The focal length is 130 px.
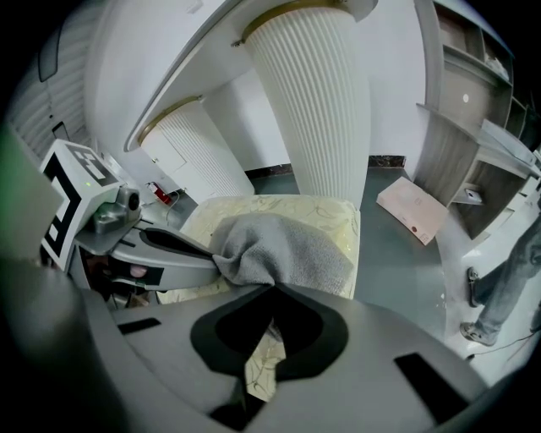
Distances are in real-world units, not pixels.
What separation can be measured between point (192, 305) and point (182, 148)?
0.67m

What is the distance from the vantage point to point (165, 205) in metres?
1.81

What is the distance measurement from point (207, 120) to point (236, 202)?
63.5 centimetres

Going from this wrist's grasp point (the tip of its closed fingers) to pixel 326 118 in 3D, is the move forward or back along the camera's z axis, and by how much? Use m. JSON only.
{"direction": "forward", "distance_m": 0.126}

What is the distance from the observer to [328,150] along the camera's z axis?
293 millimetres

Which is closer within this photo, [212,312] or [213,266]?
[212,312]

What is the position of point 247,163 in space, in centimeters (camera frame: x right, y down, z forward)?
(-21.5, -44.5, 99.1)

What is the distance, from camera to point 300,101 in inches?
8.61

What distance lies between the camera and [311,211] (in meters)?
0.15

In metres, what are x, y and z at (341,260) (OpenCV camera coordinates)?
(0.067, 0.042, 0.114)

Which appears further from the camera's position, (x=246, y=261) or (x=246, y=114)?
(x=246, y=114)

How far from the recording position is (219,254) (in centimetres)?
14.1

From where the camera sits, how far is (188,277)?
0.10m

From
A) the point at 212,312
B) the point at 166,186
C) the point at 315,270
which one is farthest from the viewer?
the point at 166,186

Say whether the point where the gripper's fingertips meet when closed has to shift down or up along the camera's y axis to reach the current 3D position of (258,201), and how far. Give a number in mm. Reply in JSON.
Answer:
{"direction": "up", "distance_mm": 78}

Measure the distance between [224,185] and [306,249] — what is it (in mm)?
693

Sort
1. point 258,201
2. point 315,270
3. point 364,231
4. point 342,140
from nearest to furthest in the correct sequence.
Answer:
point 315,270
point 258,201
point 342,140
point 364,231

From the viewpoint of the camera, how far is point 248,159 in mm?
953

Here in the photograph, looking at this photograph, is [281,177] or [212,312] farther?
[281,177]

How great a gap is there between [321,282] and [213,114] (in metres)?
1.07

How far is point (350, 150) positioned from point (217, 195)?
68.1 cm

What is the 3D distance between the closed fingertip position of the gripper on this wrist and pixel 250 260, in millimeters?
21

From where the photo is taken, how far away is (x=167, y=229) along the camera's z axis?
0.413 ft

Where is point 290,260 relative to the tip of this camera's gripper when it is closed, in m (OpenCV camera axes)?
(0.023, -0.013, 0.010)

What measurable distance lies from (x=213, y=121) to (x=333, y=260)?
1069 mm

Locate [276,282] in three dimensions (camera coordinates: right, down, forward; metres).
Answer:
(0.003, 0.058, 0.106)

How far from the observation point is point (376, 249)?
43.7cm
